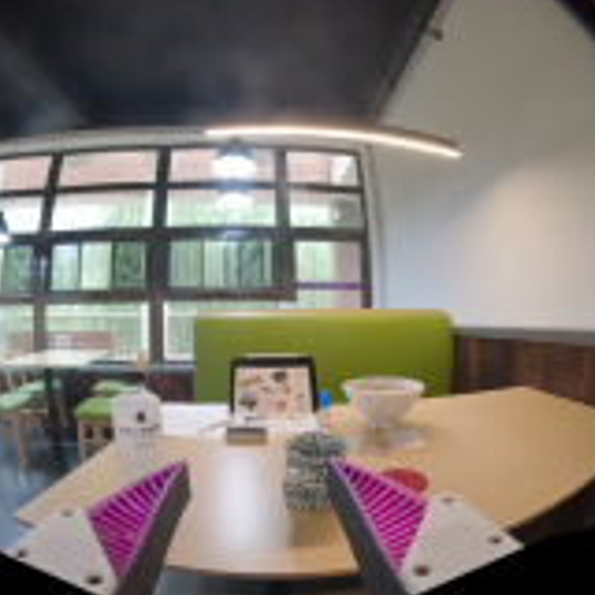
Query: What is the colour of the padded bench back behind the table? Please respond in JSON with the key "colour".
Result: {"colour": "green"}
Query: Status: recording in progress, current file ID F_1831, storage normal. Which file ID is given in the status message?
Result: The file ID is F_1831.
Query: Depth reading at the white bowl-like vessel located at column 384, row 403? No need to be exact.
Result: Approx. 0.7m
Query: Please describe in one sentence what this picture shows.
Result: A two-fingered gripper is positioned before a wooden table holding several items, including a bottle and a patterned object, in a dining area with large windows.
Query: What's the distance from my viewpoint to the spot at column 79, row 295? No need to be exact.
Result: Approx. 2.8m
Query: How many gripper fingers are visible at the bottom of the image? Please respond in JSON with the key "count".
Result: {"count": 2}
